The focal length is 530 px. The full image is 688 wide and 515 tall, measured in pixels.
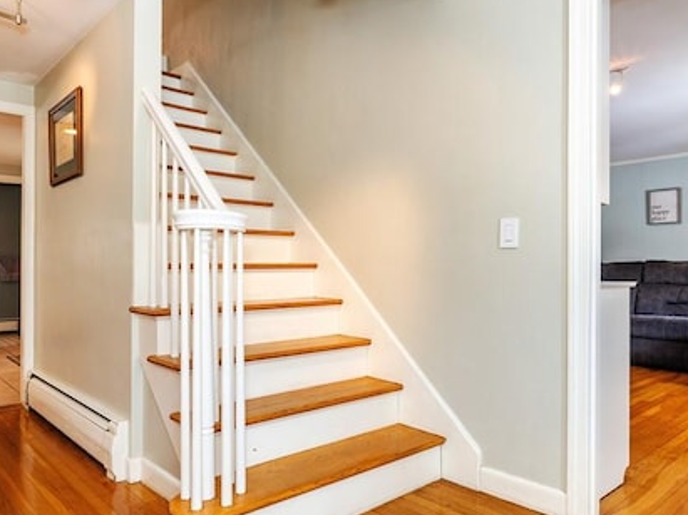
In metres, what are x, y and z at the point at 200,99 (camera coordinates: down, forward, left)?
(-1.20, 3.99, 1.10)

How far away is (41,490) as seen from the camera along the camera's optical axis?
2076mm

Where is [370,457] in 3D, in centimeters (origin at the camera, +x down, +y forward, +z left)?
(74, 194, -10)

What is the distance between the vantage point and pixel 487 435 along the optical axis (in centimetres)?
207

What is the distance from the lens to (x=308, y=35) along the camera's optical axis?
3.05 m

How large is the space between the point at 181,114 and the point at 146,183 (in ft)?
5.23

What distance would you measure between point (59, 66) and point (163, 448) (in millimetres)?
2368

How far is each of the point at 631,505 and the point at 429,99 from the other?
1785mm

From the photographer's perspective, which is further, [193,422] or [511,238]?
[511,238]

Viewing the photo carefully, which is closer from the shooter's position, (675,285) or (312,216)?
(312,216)

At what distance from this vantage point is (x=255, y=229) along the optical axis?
2.89 metres

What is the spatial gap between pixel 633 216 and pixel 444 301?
16.0ft

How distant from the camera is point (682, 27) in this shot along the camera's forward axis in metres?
2.89

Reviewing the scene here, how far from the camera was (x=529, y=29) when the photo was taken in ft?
6.45

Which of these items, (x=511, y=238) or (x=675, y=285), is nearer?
(x=511, y=238)

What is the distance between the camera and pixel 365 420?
2.22m

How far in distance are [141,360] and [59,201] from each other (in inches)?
56.3

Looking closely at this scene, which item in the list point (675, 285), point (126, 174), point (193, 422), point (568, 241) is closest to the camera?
point (193, 422)

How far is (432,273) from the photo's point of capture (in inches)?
89.6

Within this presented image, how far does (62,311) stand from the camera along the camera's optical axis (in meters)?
2.98

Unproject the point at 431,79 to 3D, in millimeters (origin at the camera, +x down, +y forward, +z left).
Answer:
(-764, 2297, -371)

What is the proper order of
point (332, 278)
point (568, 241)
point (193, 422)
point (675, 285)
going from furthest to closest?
point (675, 285) → point (332, 278) → point (568, 241) → point (193, 422)

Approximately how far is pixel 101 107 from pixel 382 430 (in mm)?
2022
